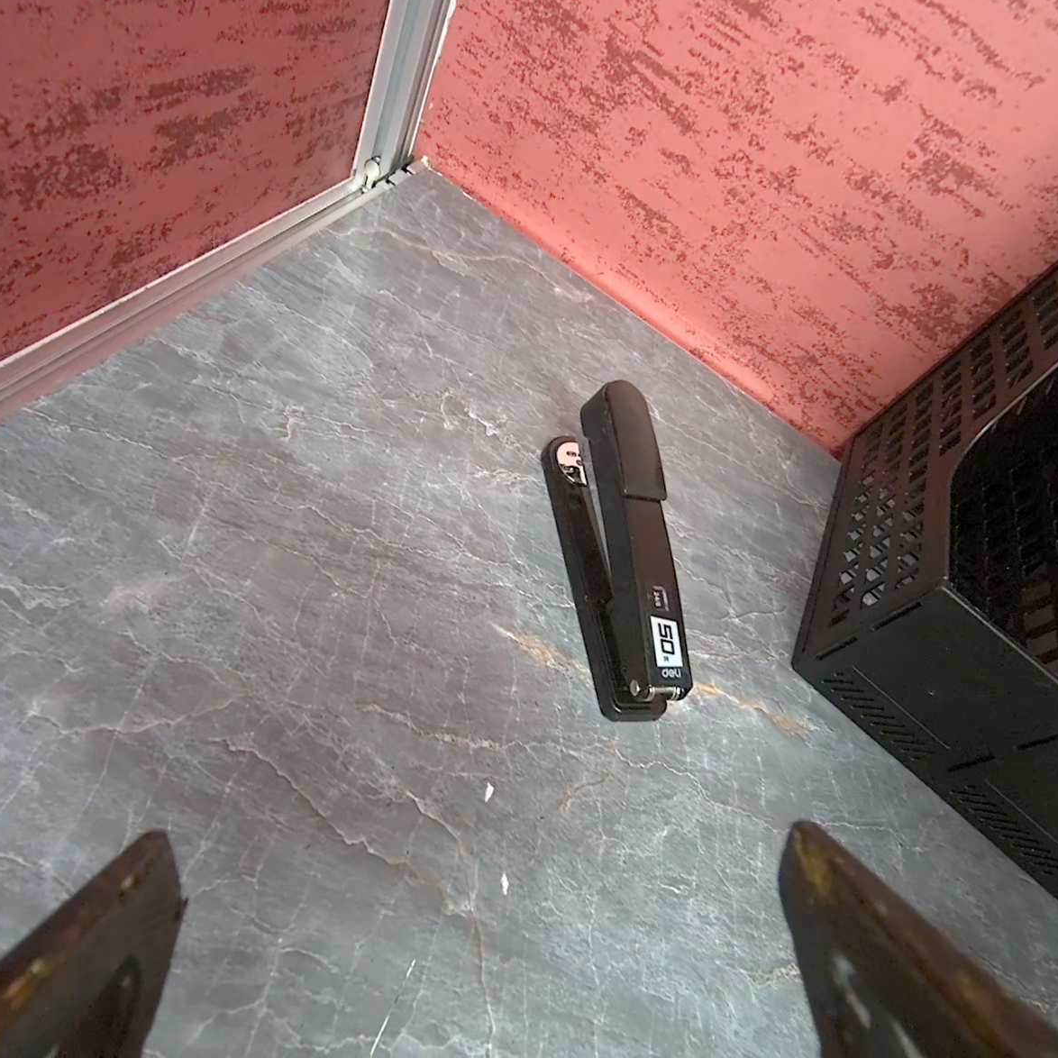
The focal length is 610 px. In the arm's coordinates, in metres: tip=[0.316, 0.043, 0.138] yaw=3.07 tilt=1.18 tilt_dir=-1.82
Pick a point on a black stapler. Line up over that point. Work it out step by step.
Black stapler: at (626, 556)
Where the gripper would land: (319, 940)
Offset right in the picture: about 0.107 m
Offset up in the picture: about 0.134 m
Picture right, in the arm's axes = (cos(yaw), sin(yaw)) = (cos(3.07), sin(3.07)) = (-0.997, 0.072)
Picture up, in the arm's axes = (-sin(yaw), cos(yaw)) = (-0.072, -0.997)
Move = offset right * picture right + offset up * picture up = 0.107 * (-0.997, 0.072) + 0.134 * (-0.072, -0.997) = (-0.116, -0.126) m
Goal = tip + move = (0.316, 0.043) + (-0.116, -0.126) = (0.200, -0.083) m
Length of the move = sqrt((-0.116)^2 + (-0.126)^2) = 0.171 m
Already lined up (within 0.02 m)? 0.171 >= 0.02, so no
